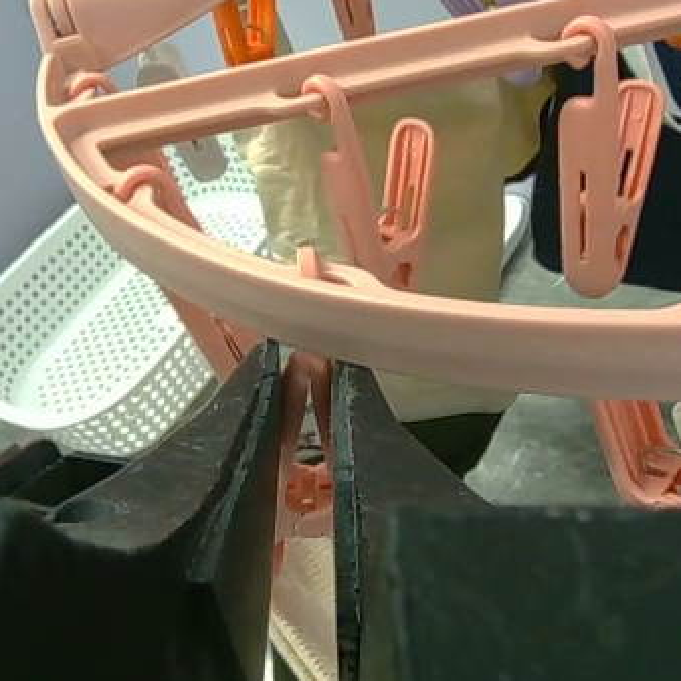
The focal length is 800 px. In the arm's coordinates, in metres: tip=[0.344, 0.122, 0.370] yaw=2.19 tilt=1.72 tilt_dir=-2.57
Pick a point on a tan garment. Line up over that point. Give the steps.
Tan garment: pixel (463, 172)
Where the gripper would land: (309, 365)
Gap right in the picture ≈ 0.034 m
Gap up in the picture ≈ 0.082 m
Picture right, in the arm's axes = (cos(yaw), sin(yaw)) = (cos(2.19), sin(2.19)) = (-0.580, 0.814)
Picture up, in the arm's axes = (-sin(yaw), cos(yaw)) = (-0.814, -0.580)
Move = gap right · picture right + gap up · picture up = 0.034 · (-0.580, 0.814) + 0.082 · (-0.814, -0.580) = (-0.086, -0.020) m
New position = tip + move = (0.344, 0.122) + (-0.086, -0.020) = (0.258, 0.102) m
Length of the move = √((-0.086)² + (-0.020)²) = 0.088 m
Lined up already (within 0.02 m)? 0.088 ≥ 0.02, so no
